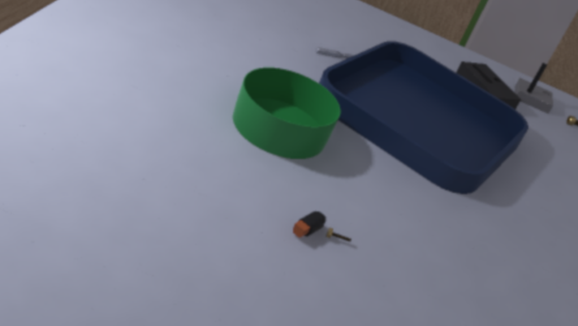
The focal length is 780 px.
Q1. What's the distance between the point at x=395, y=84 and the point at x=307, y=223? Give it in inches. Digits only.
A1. 18.9

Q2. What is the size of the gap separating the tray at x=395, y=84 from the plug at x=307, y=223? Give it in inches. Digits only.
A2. 9.0

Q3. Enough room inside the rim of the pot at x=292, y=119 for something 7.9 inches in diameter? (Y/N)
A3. N

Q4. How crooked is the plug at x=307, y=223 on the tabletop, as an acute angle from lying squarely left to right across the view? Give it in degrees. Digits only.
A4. 50

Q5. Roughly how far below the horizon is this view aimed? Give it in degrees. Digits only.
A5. 34

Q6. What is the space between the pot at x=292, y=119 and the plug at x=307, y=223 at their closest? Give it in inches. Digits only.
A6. 4.6

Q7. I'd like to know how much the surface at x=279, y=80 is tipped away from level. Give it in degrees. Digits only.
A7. 89

